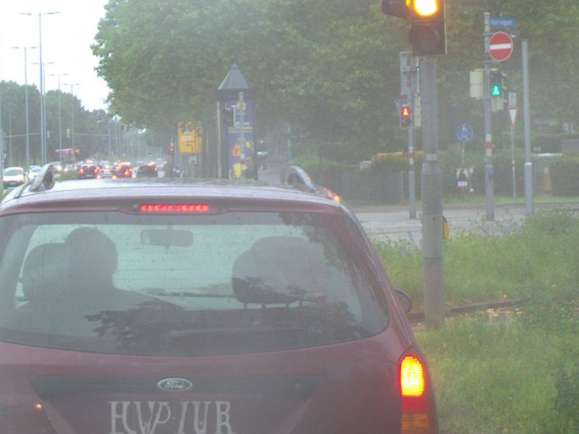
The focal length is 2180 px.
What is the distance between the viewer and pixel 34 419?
20.1 feet

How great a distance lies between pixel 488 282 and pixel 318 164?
14.4m

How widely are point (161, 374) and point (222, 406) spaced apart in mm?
197

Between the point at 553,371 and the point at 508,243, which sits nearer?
the point at 553,371

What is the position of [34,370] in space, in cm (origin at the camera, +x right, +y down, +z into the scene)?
(-72, 43, 609)

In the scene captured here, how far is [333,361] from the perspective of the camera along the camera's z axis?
6.10 meters

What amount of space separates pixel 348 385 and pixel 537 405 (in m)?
5.43

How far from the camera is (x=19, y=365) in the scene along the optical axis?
609 cm

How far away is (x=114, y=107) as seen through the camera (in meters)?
6.12

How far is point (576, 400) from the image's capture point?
11.1m

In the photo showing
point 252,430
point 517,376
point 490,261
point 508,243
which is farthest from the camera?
point 508,243

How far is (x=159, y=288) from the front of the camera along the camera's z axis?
6159mm

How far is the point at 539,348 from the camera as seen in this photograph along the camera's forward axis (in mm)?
13604

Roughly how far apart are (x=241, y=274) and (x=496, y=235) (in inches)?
712

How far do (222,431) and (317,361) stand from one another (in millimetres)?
333

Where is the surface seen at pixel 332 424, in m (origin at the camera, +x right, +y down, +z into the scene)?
(0.12, 0.58, 6.11)

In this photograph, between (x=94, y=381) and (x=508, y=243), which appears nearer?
(x=94, y=381)

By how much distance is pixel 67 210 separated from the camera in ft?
20.2

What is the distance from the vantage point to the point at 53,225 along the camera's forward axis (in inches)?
247

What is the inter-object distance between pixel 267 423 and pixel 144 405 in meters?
0.35

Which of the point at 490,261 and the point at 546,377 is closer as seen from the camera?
the point at 546,377

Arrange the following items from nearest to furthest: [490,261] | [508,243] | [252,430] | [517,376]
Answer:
1. [252,430]
2. [517,376]
3. [490,261]
4. [508,243]

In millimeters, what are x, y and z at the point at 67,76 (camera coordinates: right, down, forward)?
(-626, -395, 6123)
